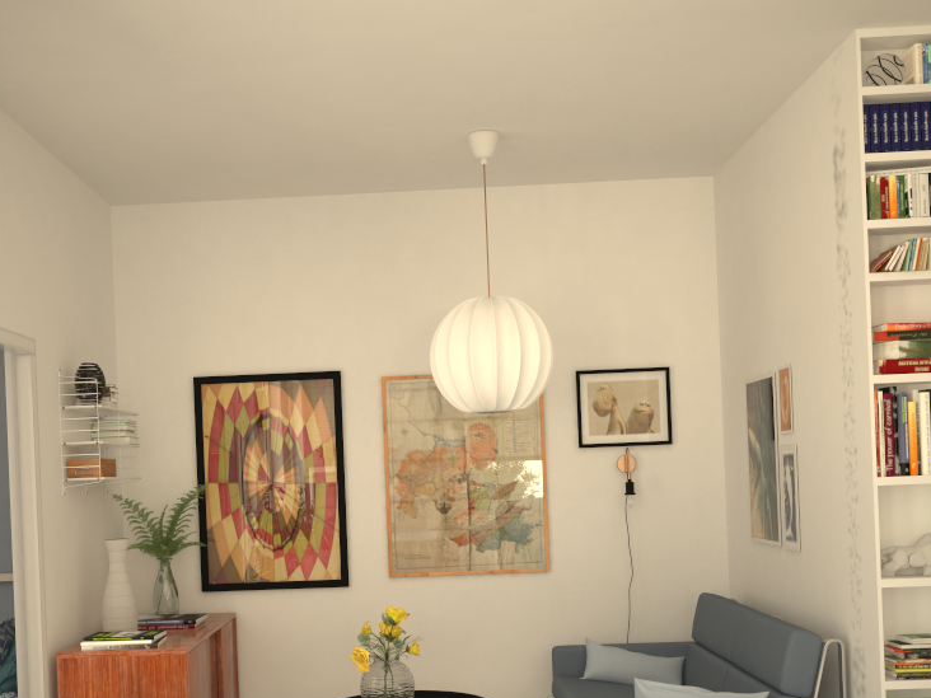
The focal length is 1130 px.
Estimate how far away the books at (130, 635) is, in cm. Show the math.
Opposite edges: (86, 636), (166, 634)
True size ≈ 34.4 cm
Apparent size = √((166 − 86)² + (636 − 634)²) = 80 px
Depth = focal length × true size / apparent size = 1130 × 34.4 / 80 = 485.9 cm
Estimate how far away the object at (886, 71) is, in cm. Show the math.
Opposite edges: (864, 70), (903, 70)
True size ≈ 13.9 cm
Apparent size = 903 − 864 = 39 px
Depth = focal length × true size / apparent size = 1130 × 13.9 / 39 = 402.7 cm
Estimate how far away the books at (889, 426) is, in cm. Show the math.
Opposite edges: (887, 387), (890, 476)
True size ≈ 32.0 cm
Apparent size = √((890 − 887)² + (476 − 387)²) = 89 px
Depth = focal length × true size / apparent size = 1130 × 32.0 / 89 = 406.3 cm
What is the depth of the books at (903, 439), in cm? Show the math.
Opposite edges: (902, 393), (903, 475)
True size ≈ 29.4 cm
Apparent size = √((903 − 902)² + (475 − 393)²) = 82 px
Depth = focal length × true size / apparent size = 1130 × 29.4 / 82 = 405.1 cm
